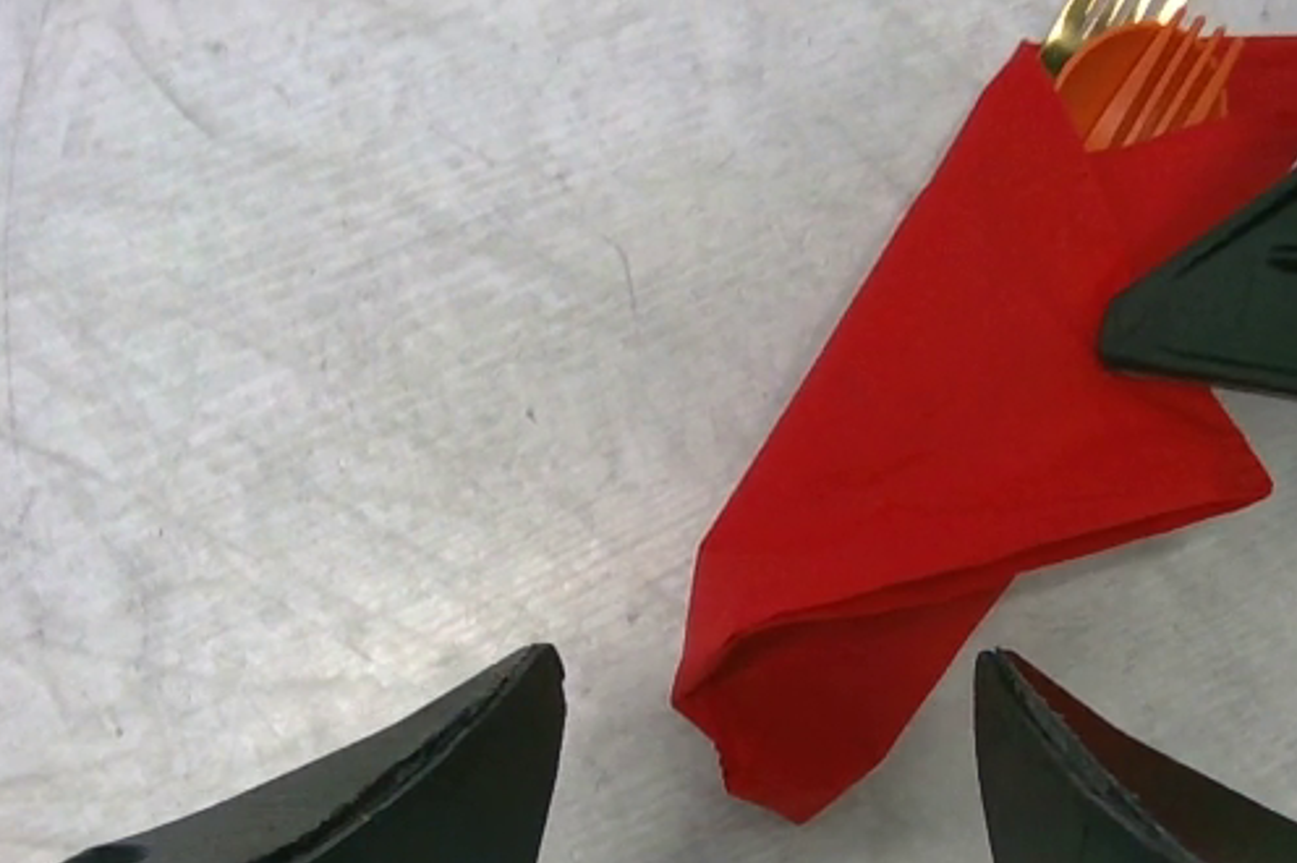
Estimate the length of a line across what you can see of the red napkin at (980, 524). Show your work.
Actual size ≈ 21.1 cm
Endpoints: (797, 819), (1282, 40)
Size in the image = sqrt((1282 - 797)^2 + (819 - 40)^2) = 918 px
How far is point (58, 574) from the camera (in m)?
0.210
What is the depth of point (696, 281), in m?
0.229
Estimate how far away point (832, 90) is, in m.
0.236
